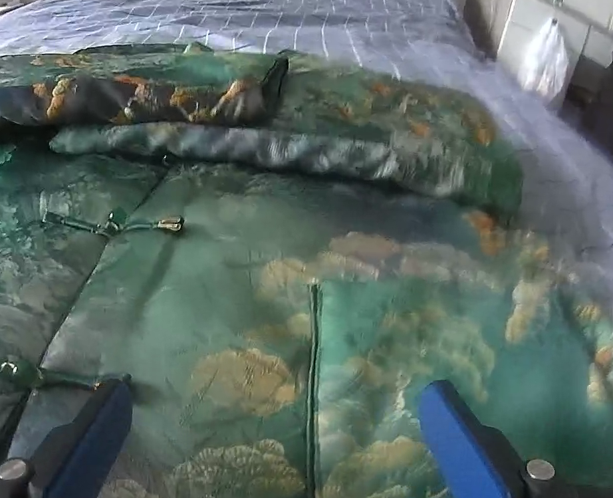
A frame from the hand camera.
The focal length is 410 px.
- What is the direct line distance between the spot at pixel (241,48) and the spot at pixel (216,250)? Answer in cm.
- 49.0 centimeters
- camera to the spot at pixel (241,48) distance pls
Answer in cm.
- 56.0 centimeters
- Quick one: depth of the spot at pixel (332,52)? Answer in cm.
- 61.5 centimeters
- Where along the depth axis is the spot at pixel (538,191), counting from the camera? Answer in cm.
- 36.5 centimeters
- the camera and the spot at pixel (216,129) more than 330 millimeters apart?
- no
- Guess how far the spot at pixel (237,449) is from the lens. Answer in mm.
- 114 millimeters
